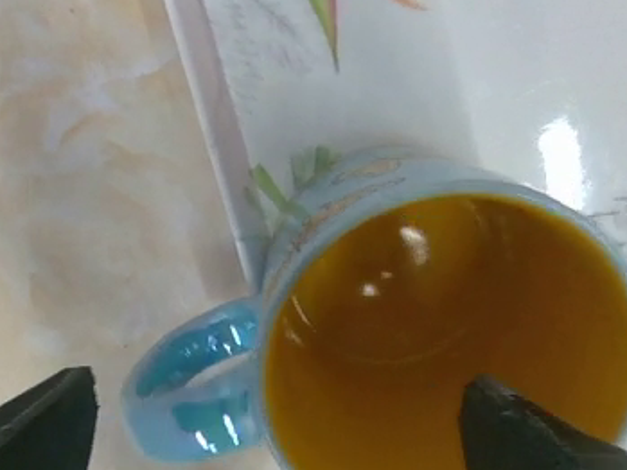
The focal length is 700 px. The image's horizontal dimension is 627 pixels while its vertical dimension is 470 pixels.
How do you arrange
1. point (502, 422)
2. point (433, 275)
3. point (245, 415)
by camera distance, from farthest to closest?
point (433, 275)
point (245, 415)
point (502, 422)

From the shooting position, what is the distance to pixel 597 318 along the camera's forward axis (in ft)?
0.513

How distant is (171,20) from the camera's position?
9.69 inches

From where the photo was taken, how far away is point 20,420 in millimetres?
107

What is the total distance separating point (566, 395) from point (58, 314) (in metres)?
0.186

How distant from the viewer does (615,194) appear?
10.43 inches

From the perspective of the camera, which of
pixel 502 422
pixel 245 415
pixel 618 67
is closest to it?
pixel 502 422

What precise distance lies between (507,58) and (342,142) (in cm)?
6.4

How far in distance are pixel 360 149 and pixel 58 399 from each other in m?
0.159

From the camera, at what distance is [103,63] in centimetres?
24.9

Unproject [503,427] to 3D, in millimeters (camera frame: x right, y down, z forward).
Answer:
(32, 33, 119)

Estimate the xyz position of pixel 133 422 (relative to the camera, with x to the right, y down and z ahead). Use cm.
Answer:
(-4.6, 4.8, 17.3)

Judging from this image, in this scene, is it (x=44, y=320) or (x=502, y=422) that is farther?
(x=44, y=320)

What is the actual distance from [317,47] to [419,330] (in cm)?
10.3

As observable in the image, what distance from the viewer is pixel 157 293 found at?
26.5cm

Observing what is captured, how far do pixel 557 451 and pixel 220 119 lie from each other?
18.1 centimetres

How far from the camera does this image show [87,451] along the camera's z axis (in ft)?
0.465

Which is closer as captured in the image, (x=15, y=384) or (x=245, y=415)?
(x=245, y=415)

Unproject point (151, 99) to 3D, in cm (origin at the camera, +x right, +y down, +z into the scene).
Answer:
(-5.8, -4.8, 25.3)

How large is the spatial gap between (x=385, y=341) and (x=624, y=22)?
0.138 metres

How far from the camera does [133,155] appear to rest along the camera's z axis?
0.255 metres

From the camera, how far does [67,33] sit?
246 millimetres

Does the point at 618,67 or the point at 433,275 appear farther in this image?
the point at 618,67
